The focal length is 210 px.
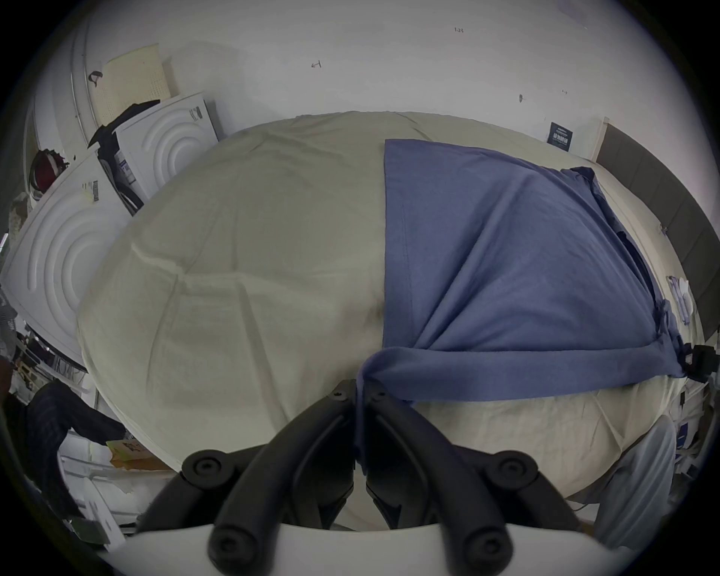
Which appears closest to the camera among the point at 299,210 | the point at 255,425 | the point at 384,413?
the point at 384,413

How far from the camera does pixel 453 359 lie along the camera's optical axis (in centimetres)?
12.3

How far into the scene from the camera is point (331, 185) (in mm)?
278

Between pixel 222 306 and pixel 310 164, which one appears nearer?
pixel 222 306

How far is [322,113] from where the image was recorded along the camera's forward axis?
2.629 ft

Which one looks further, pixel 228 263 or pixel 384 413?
pixel 228 263

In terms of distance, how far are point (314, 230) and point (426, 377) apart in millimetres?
182

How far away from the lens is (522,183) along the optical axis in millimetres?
256

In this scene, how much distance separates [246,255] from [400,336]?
0.181 metres

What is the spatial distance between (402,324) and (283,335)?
9.1 centimetres

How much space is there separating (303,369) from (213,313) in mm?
110

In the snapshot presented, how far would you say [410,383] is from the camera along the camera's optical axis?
12.1 cm

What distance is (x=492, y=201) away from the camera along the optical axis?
23.1 centimetres

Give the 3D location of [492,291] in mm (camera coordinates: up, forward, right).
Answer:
(-3, 155, 109)

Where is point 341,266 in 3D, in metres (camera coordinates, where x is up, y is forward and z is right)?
(0.020, 0.191, -0.017)

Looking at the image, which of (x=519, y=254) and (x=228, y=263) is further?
(x=228, y=263)

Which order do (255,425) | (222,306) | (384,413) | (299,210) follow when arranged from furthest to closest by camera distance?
1. (299,210)
2. (222,306)
3. (255,425)
4. (384,413)

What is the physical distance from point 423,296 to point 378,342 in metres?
0.052

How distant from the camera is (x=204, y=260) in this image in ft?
0.709

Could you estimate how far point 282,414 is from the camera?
121 millimetres

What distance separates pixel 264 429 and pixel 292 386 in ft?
0.123

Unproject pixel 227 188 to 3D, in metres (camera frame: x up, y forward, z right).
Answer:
(0.192, 0.325, -0.252)

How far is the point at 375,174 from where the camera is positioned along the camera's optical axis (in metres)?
0.290
